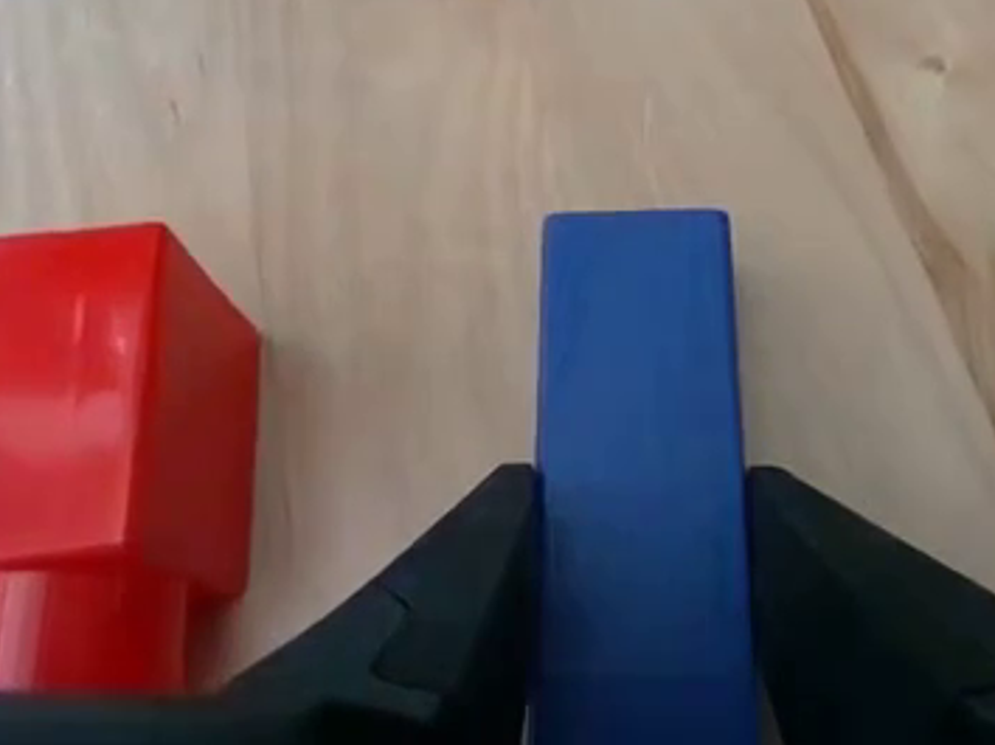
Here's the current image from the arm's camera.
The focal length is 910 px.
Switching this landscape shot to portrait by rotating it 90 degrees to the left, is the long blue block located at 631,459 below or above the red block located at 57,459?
above
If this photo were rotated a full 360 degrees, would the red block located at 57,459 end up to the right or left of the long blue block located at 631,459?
left
